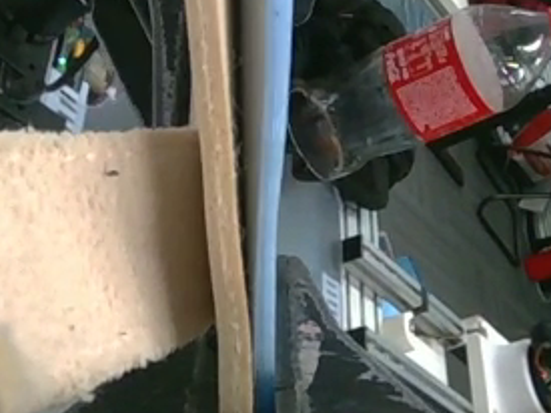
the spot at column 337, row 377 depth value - 9.3 cm
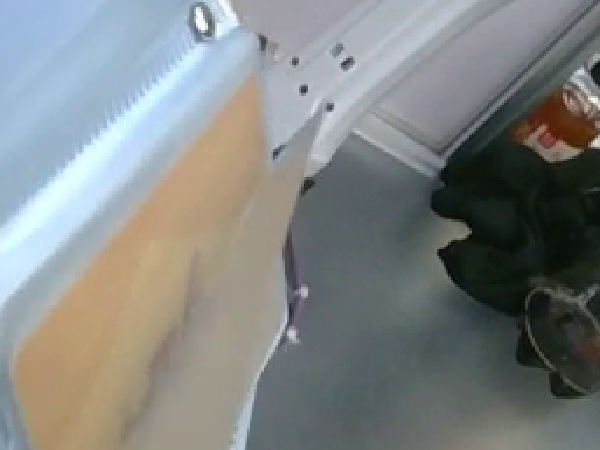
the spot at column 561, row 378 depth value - 85.3 cm
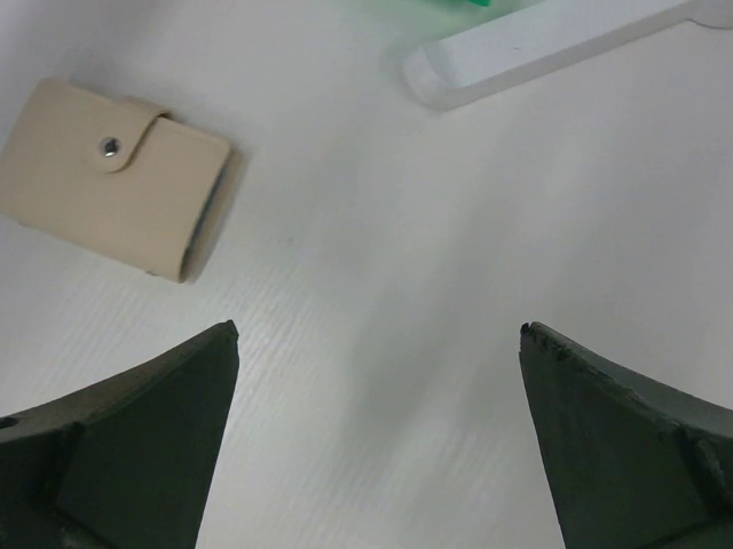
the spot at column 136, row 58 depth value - 27.6 cm
